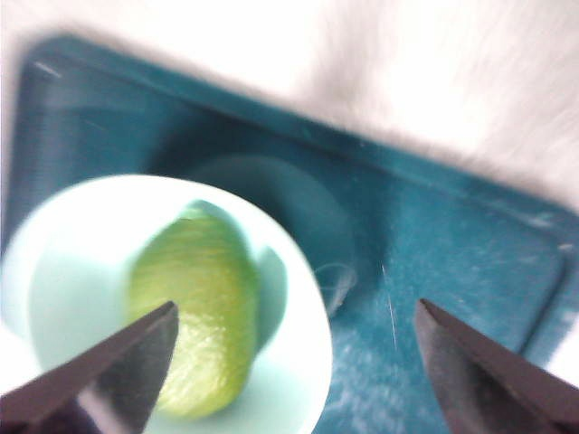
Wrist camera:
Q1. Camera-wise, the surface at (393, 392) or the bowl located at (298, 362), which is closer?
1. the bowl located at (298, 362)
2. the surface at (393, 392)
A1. 1.

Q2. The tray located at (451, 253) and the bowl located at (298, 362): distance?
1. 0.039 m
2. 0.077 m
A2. 2.

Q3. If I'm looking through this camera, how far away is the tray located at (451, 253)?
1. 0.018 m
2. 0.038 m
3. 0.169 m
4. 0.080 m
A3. 3.

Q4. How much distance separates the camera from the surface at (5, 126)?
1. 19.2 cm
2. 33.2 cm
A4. 1.

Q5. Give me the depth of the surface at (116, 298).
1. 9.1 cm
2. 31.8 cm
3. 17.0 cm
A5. 3.

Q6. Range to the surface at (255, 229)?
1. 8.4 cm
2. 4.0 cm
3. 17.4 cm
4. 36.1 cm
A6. 3.

